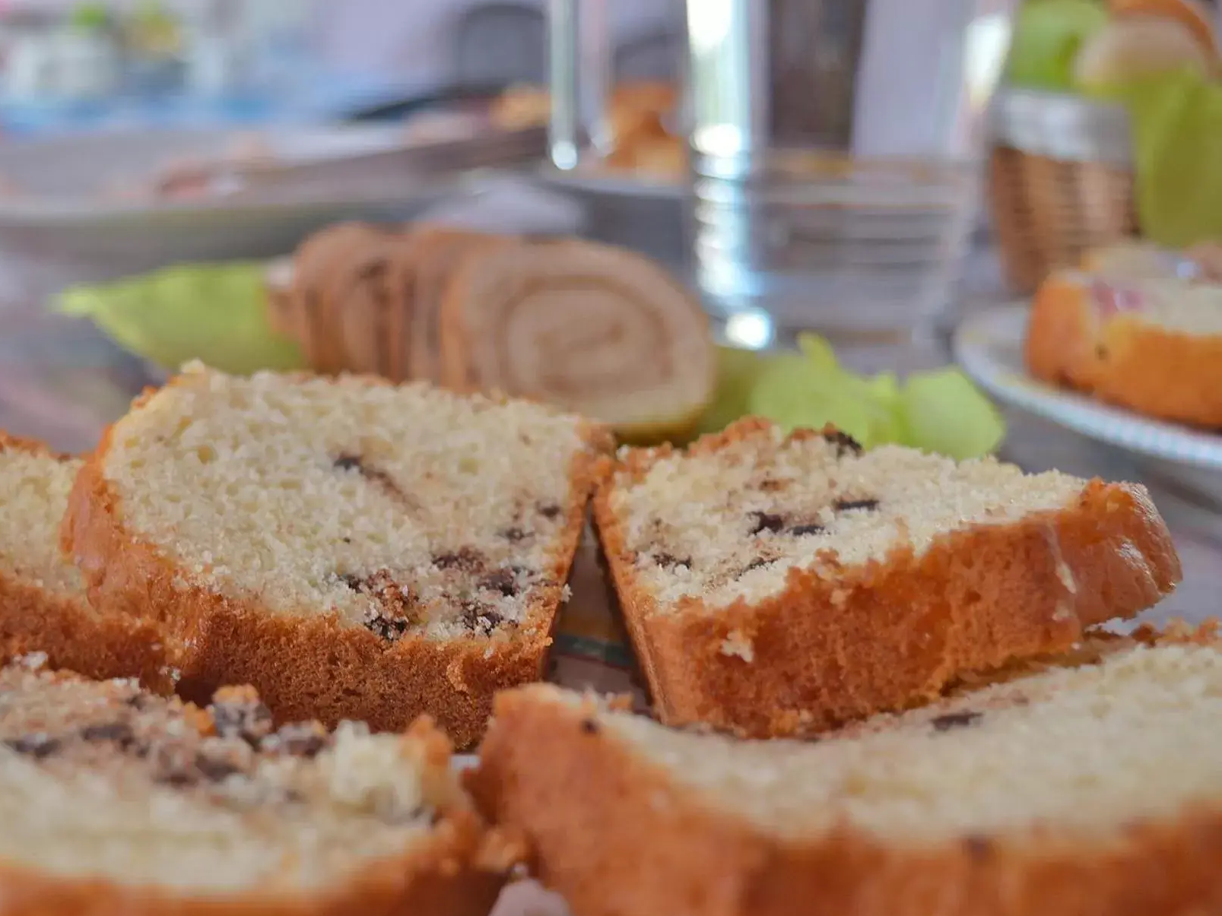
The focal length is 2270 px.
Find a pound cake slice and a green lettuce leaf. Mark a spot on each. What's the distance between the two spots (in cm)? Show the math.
Pound cake slice: pixel (856, 574), depth ≈ 38.3 cm
Green lettuce leaf: pixel (855, 399), depth ≈ 49.8 cm
Gap in the image plane ≈ 4.3 cm
Depth gap = 49.8 - 38.3 = 11.5 cm
Total distance = √(gap in the image plane² + depth gap²) = √(4.3² + 11.5²) = 12.3 cm
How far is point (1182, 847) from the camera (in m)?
0.325
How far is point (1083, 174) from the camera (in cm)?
65.5
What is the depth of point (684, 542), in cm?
42.4
